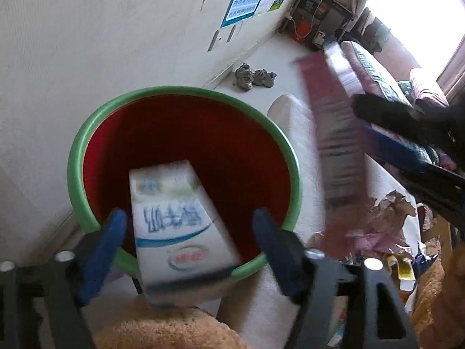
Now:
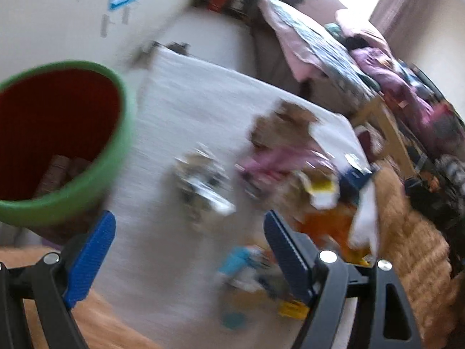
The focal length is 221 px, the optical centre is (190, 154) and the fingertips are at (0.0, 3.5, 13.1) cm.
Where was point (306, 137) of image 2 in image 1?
[400, 226]
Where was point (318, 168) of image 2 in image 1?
[405, 256]
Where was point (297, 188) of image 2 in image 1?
[392, 272]
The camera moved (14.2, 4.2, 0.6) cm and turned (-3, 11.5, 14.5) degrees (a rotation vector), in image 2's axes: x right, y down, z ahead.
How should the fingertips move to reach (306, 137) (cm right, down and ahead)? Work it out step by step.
In image 1: (400, 226)
Lens distortion: too large to triangulate
Estimated depth ≈ 28.5 cm
Right of the camera ≈ 16.6 cm
Down from the camera ≈ -2.4 cm
From the fingertips = (right, down, depth) − fingertips = (16.6, -2.4, 28.5) − (0.0, 3.5, 13.1) = (16.6, -5.9, 15.4) cm
Between the fingers? no
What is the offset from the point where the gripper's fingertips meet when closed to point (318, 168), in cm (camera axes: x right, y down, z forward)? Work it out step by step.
In image 1: (405, 256)
Lens distortion: too large to triangulate
Estimated depth ≈ 24.0 cm
Right of the camera ≈ 15.8 cm
Down from the camera ≈ 1.7 cm
From the fingertips = (right, down, depth) − fingertips = (15.8, 1.7, 24.0) − (0.0, 3.5, 13.1) = (15.8, -1.8, 10.9) cm
Between the fingers? no
